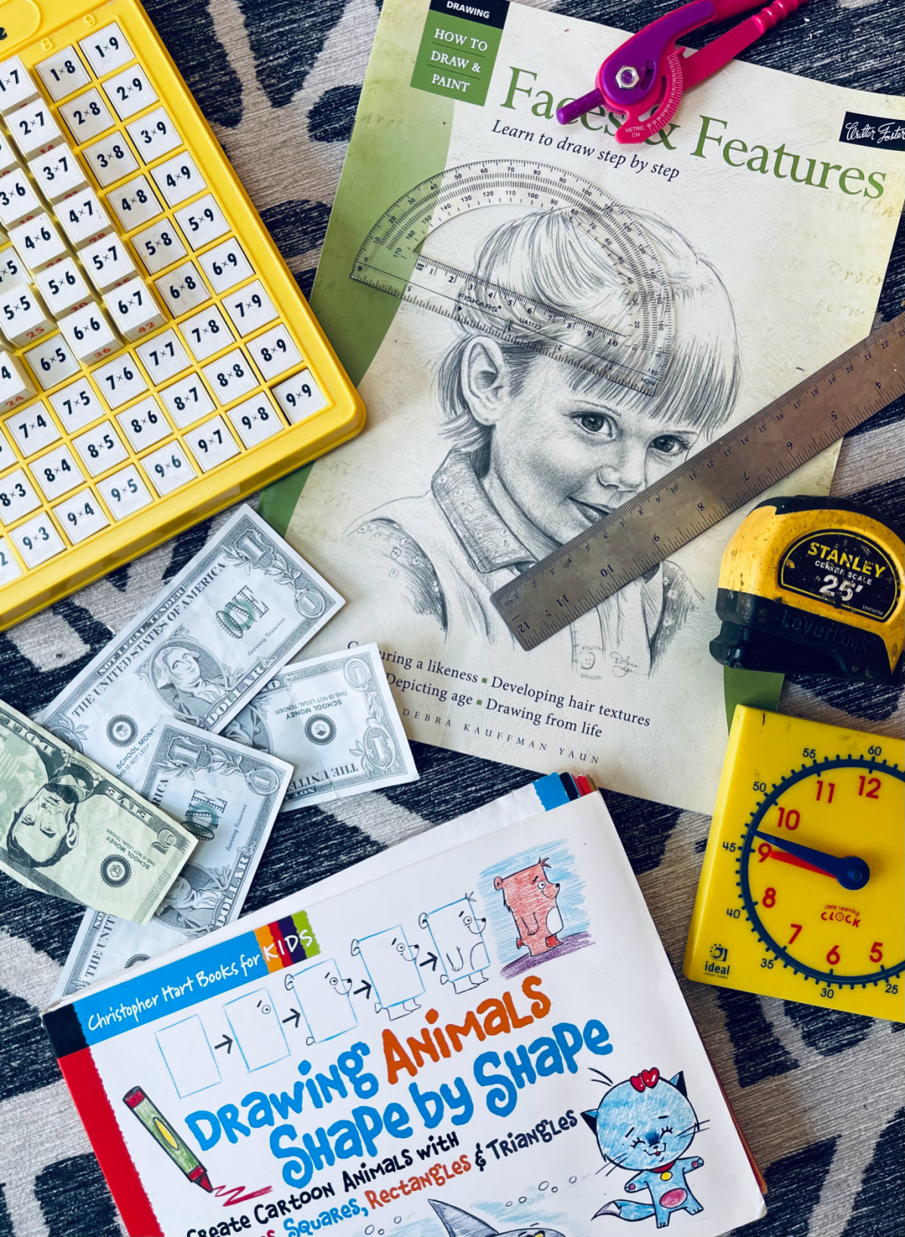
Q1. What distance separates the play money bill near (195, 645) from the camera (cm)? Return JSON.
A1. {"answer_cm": 47.1}

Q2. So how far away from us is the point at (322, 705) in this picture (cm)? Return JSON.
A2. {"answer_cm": 47.2}

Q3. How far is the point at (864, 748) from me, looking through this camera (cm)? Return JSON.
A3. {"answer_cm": 46.6}

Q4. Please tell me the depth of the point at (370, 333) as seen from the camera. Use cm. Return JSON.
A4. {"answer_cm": 47.7}

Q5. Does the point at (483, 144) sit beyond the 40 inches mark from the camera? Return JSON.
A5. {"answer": false}

